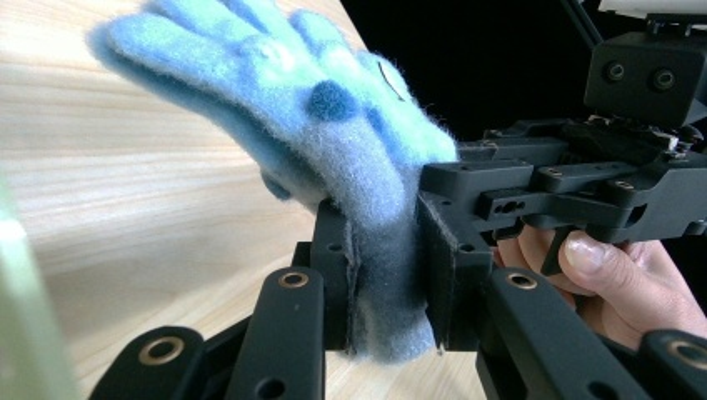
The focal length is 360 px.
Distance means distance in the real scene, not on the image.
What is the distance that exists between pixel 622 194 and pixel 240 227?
199 mm

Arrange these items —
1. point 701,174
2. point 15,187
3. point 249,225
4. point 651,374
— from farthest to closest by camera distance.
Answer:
1. point 249,225
2. point 15,187
3. point 701,174
4. point 651,374

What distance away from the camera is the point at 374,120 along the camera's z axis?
4.00 inches

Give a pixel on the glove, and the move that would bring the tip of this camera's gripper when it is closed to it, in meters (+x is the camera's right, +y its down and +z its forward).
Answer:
[334, 125], offset (-0.015, -0.026, -0.021)

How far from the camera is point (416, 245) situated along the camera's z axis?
0.093m

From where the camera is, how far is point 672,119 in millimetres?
149

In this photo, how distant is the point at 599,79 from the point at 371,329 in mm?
165

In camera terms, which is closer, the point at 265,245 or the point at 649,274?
the point at 649,274

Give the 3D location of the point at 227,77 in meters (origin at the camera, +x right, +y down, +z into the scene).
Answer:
(-0.029, -0.029, 0.084)

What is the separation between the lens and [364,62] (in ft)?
0.403

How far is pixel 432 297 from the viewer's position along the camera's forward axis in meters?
0.085

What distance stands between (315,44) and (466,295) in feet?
0.269

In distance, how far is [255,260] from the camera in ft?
0.754

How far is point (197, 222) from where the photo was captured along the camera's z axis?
0.211 metres

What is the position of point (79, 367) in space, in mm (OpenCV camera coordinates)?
(-109, 66, 143)

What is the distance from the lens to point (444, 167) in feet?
0.324

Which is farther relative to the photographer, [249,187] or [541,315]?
[249,187]

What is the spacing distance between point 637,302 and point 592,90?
100mm
